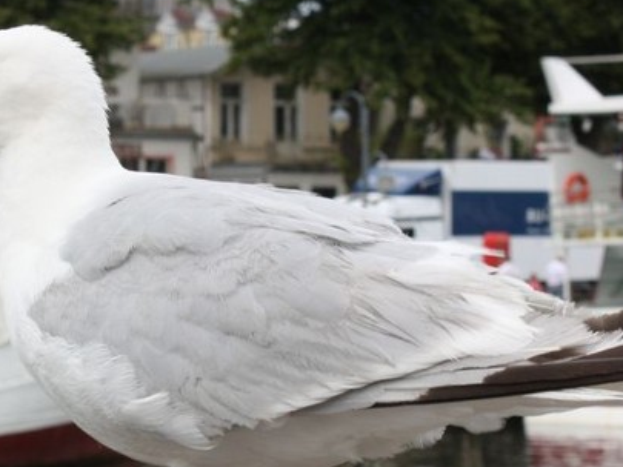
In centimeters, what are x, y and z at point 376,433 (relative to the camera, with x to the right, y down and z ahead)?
(12, 38, 361)

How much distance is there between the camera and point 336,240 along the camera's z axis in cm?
384

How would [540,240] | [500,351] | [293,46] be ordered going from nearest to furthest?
1. [500,351]
2. [540,240]
3. [293,46]

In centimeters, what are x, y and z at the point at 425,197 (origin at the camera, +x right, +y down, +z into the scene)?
(245, -78, 4152)

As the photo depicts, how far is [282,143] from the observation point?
231 feet

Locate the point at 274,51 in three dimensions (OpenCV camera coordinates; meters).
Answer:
(-0.98, -4.84, 51.13)

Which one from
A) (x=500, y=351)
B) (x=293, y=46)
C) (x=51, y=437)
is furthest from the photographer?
(x=293, y=46)

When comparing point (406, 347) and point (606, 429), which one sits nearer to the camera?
point (406, 347)

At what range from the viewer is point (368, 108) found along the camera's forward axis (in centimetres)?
5085

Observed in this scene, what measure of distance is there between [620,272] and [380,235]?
2723cm

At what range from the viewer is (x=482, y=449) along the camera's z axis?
88.2 ft

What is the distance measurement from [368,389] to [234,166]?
65.4m

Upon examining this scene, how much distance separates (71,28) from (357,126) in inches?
497

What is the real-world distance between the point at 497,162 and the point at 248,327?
38745 mm

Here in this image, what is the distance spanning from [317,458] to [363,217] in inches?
23.3

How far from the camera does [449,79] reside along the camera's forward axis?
49.5 meters

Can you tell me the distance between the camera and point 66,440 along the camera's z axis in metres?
24.5

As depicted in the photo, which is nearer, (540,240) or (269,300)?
(269,300)

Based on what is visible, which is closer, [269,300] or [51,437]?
[269,300]

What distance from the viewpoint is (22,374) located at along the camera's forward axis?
24.4 meters

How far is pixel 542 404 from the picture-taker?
333 centimetres

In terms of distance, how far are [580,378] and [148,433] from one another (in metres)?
0.92

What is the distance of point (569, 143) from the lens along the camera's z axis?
101 feet
